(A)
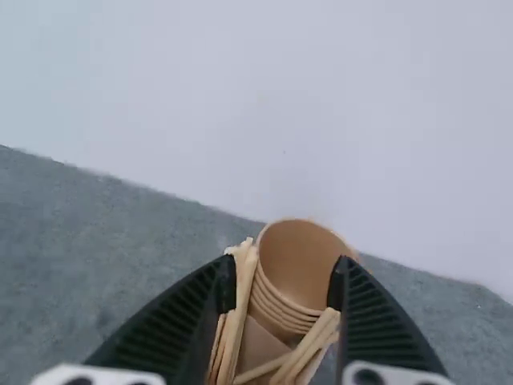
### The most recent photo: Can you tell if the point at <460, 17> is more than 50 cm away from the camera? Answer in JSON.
{"result": false}

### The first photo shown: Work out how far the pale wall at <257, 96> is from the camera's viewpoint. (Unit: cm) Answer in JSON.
{"result_cm": 42}

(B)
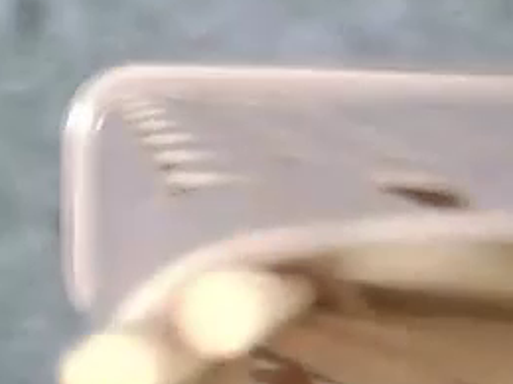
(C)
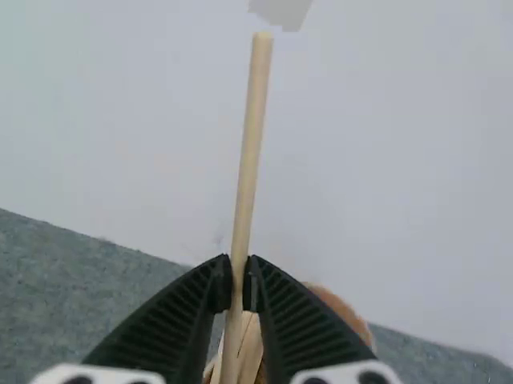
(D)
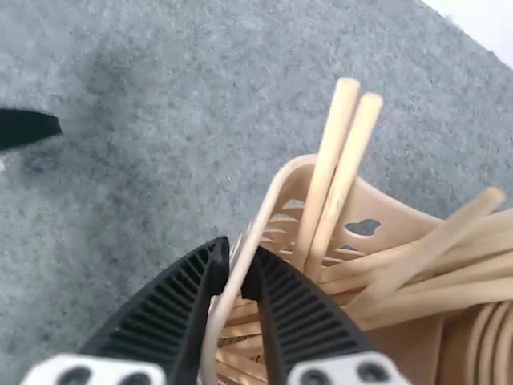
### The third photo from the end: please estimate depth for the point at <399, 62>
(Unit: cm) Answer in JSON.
{"result_cm": 25}

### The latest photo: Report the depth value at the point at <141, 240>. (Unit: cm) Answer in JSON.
{"result_cm": 26}

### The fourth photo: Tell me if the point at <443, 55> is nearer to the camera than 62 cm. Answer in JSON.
{"result": true}

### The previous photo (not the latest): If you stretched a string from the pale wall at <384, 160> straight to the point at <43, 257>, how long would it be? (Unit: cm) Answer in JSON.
{"result_cm": 41}

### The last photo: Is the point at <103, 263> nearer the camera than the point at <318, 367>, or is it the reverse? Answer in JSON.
{"result": "point at <318, 367>"}

